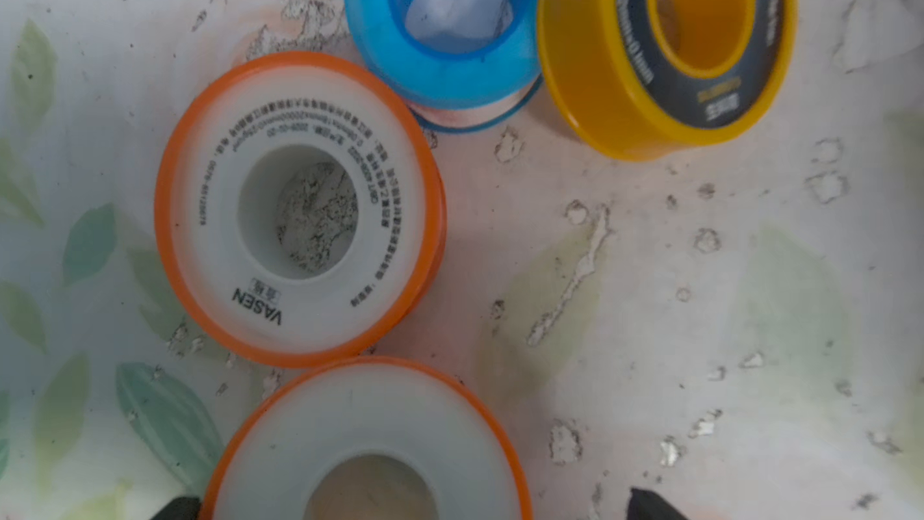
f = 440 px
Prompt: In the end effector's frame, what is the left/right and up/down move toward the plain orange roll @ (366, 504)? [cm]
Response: left by 1.3, down by 3.0

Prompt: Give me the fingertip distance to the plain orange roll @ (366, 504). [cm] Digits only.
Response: 3.8

